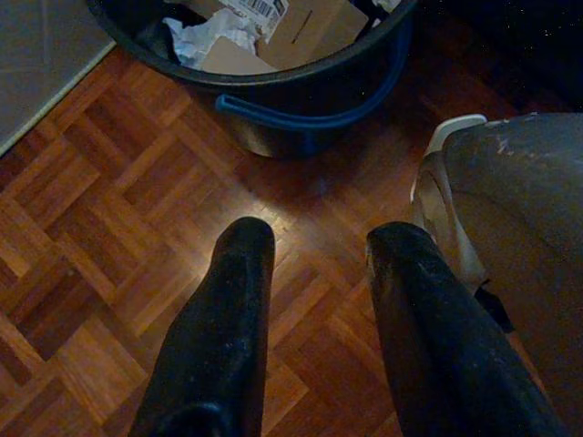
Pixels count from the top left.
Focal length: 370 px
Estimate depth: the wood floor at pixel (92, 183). approximately 53.4 cm
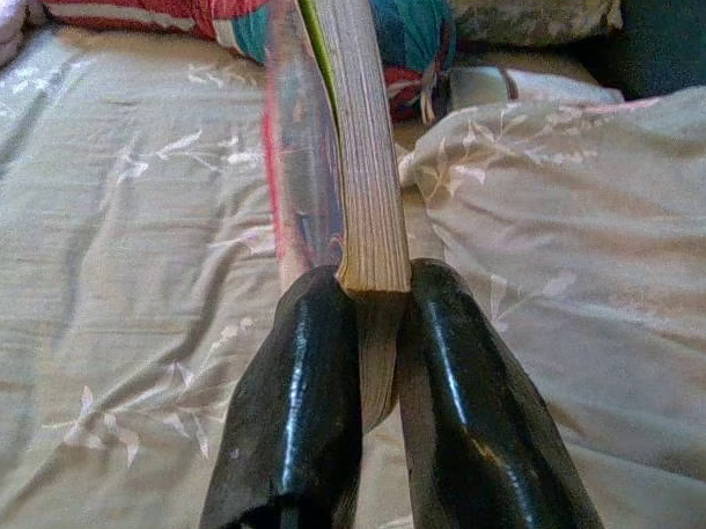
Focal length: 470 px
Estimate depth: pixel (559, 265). approximately 35.2 cm
